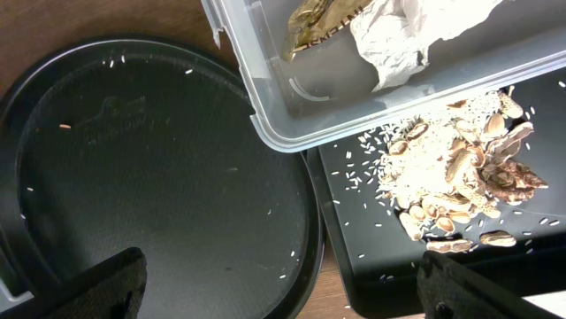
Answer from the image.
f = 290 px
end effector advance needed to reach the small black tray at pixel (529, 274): 0.122 m
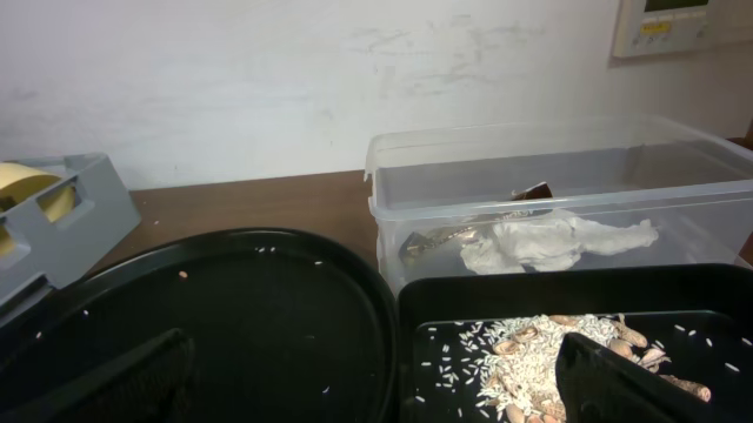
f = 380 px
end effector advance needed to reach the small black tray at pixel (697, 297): 0.175 m
